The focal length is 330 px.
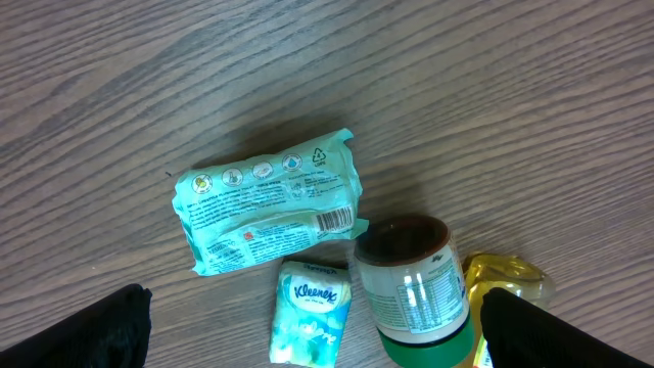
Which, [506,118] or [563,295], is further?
[563,295]

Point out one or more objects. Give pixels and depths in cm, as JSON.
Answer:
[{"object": "teal packet", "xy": [268, 214], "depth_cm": 21.8}, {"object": "green lid", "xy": [429, 351], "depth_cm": 20.7}, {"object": "Kleenex pack", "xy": [311, 326], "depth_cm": 23.7}]

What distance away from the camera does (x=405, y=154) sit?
0.790ft

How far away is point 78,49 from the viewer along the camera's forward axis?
20.5 cm

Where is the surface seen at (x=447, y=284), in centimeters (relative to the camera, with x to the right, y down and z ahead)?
(7.3, 6.1, 19.7)

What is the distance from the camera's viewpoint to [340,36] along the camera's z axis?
217 millimetres

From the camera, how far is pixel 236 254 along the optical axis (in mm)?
222

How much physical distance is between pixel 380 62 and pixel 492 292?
0.173 meters

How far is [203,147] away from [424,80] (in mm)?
159

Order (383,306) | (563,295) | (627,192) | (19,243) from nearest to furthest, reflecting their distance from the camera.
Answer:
1. (383,306)
2. (19,243)
3. (627,192)
4. (563,295)

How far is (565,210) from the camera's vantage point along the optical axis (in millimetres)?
264

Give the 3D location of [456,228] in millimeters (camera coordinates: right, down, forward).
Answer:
(104, 36, 259)

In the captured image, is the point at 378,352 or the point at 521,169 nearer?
the point at 521,169

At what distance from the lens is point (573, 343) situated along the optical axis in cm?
6.3

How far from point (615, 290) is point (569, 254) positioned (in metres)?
0.063

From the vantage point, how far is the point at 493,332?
89mm

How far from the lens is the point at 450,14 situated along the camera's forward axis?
0.219 meters

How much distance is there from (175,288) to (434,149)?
0.221 metres
